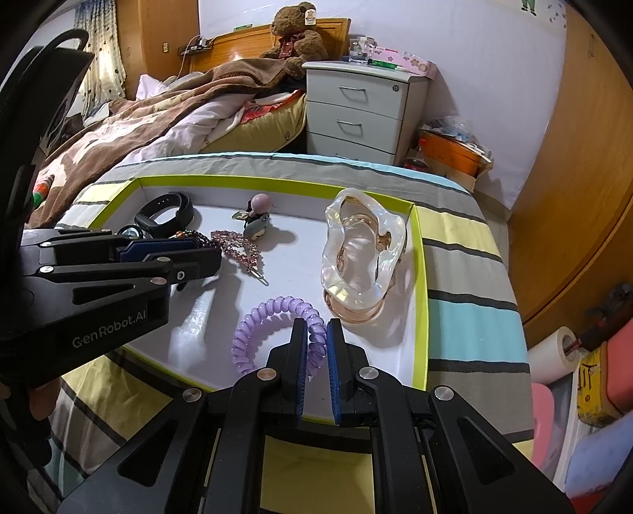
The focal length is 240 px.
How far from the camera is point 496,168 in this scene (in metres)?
0.894

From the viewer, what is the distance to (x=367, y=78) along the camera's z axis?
61.4 cm

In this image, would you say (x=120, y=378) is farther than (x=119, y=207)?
No

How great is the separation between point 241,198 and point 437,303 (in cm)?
17.4

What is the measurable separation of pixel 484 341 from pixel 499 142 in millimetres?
1200

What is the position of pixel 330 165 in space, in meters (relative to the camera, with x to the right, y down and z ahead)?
(0.017, -0.112, 0.256)

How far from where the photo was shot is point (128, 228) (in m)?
0.175

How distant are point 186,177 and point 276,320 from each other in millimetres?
157

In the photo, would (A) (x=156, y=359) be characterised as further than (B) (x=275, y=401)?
Yes

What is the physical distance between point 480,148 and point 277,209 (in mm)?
1147

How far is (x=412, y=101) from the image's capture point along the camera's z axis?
0.687 m

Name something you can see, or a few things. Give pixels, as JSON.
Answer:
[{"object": "purple coil hair tie", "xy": [250, 326]}]

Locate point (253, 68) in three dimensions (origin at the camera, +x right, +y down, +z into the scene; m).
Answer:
(-0.259, -0.833, 0.758)

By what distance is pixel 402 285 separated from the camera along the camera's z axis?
0.154m

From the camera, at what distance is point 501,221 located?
1.001 meters

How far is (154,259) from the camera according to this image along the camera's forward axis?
4.14 inches

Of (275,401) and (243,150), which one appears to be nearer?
(275,401)

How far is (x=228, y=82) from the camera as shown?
687 mm
